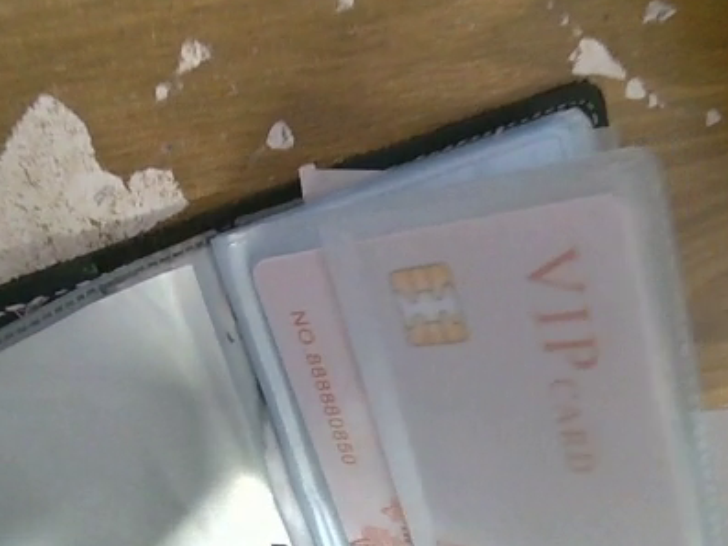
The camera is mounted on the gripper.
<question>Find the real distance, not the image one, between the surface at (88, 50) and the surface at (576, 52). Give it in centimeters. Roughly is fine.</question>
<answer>approx 9 centimeters</answer>
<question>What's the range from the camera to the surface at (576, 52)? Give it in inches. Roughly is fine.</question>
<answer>Looks like 6 inches.</answer>
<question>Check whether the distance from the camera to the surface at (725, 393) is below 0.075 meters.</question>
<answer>No</answer>
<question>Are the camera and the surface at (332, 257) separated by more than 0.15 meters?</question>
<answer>No</answer>
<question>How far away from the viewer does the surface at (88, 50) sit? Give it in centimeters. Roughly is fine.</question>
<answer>Approximately 10 centimeters.</answer>
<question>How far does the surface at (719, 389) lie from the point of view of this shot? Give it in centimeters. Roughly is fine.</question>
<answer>Looks like 17 centimeters.</answer>
